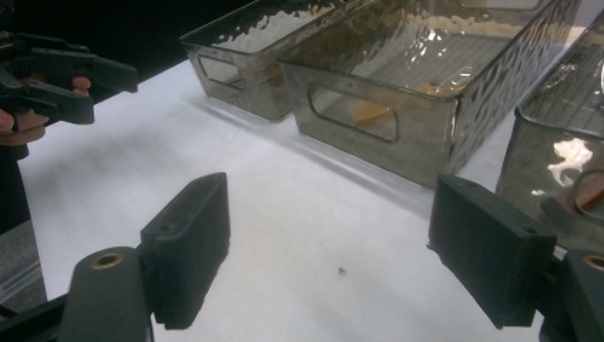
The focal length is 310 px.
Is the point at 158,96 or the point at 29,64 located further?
the point at 158,96

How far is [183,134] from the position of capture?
350mm

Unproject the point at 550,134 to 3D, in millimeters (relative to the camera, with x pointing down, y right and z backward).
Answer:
(-17, 113, -140)

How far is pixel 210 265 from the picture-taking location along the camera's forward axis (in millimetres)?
80

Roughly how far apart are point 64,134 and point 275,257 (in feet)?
1.227

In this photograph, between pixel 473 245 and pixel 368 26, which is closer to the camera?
pixel 473 245

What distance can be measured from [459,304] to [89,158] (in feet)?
1.275

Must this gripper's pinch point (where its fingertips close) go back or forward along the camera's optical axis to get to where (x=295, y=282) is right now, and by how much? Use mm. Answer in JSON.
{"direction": "forward", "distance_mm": 80}

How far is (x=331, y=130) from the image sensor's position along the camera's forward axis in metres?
0.262

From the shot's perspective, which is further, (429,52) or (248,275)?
(429,52)

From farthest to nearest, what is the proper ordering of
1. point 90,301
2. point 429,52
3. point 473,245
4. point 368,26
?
point 429,52 → point 368,26 → point 473,245 → point 90,301

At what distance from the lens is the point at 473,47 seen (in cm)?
35.4

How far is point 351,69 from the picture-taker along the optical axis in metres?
0.334

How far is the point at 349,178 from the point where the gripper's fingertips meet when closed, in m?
0.138

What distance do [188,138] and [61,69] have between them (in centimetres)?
12.6

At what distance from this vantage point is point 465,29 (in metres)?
0.384

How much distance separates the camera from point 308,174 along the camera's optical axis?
0.261 m

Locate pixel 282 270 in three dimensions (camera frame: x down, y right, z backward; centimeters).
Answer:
(6.4, -1.2, -20.1)

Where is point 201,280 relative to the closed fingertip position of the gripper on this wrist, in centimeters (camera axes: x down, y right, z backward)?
(2.0, -3.3, 3.8)

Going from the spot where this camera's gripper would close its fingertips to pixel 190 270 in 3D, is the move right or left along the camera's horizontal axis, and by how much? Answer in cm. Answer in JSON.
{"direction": "left", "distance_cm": 3.3}

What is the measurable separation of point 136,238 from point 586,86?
0.398 meters

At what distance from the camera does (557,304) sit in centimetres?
6.1

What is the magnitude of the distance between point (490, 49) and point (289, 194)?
28.6 centimetres

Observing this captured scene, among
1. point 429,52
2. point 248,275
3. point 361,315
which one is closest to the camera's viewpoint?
point 361,315

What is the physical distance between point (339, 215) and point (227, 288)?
0.296ft

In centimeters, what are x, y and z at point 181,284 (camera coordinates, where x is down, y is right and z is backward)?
(2.4, -2.6, -6.6)

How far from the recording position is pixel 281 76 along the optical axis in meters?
0.303
